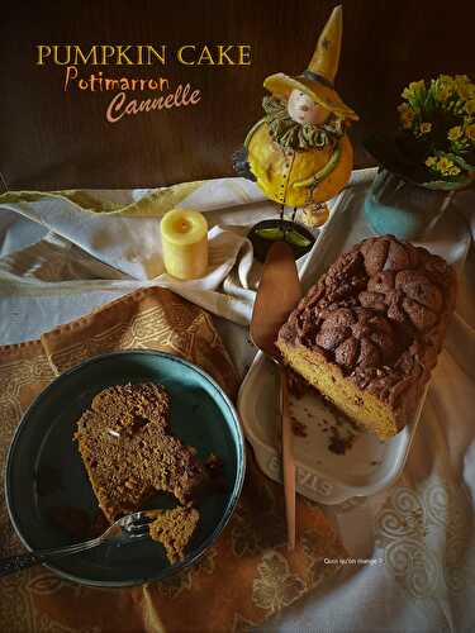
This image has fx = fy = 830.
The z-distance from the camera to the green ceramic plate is 72 centimetres.
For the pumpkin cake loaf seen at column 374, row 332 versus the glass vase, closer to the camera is the pumpkin cake loaf.
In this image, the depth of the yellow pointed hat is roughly 71 centimetres.
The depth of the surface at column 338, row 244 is 88 centimetres.
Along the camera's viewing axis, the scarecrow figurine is 75 centimetres out.
